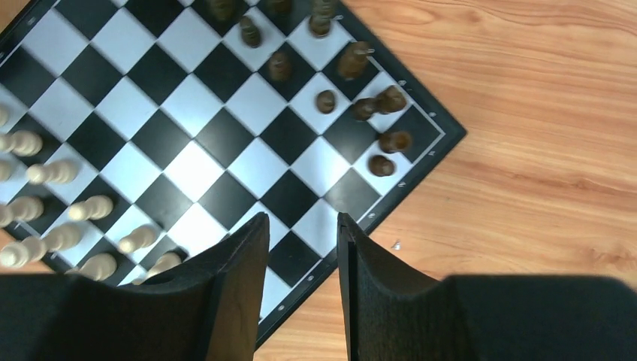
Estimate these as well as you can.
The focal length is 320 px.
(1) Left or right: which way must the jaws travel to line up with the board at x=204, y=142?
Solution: left
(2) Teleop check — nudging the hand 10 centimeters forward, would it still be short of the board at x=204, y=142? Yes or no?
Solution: No
